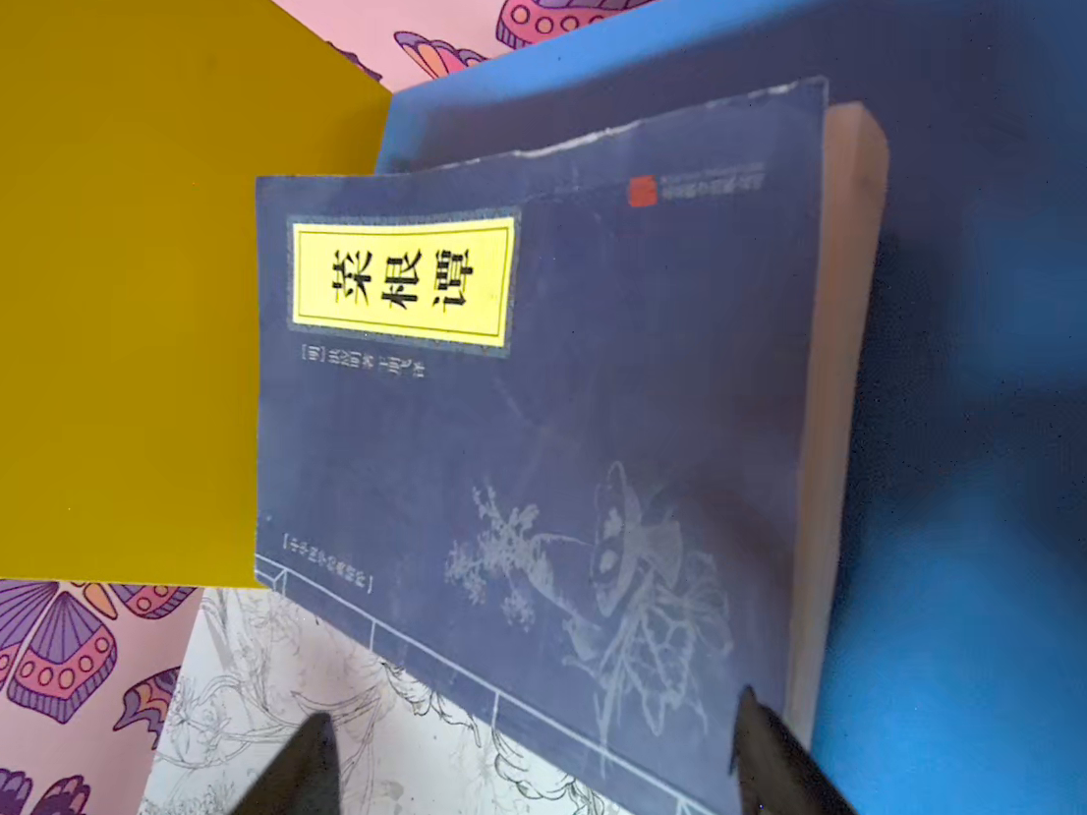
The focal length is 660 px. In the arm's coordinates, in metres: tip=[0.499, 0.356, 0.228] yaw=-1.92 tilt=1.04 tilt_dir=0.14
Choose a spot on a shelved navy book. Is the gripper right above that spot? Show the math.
Shelved navy book: at (528, 430)
Spot straight below the gripper: (693, 727)
Offset right in the image: about -0.032 m
Offset up in the image: about 0.062 m
Image right, in the arm's axes = (cos(yaw), sin(yaw)) = (cos(-1.92), sin(-1.92)) = (-0.342, -0.940)
Image up, in the arm's axes = (-sin(yaw), cos(yaw)) = (0.940, -0.342)
Move = offset right * image right + offset up * image up = -0.032 * (-0.342, -0.940) + 0.062 * (0.940, -0.342) = (0.069, 0.009) m
Target = tip + move = (0.499, 0.356) + (0.069, 0.009) = (0.568, 0.365) m
Length of the move = sqrt(0.069^2 + 0.009^2) = 0.070 m
Lined up (within 0.02 m)? 0.070 >= 0.02, so no
